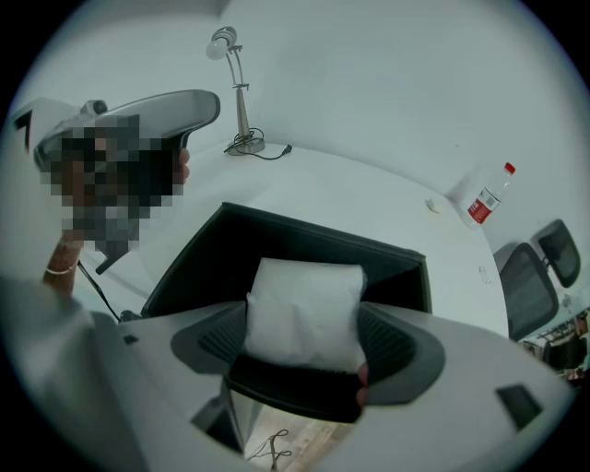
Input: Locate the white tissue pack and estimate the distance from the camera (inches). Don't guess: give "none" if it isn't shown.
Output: column 304, row 313, 3.2 inches
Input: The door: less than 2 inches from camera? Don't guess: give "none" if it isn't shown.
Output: none
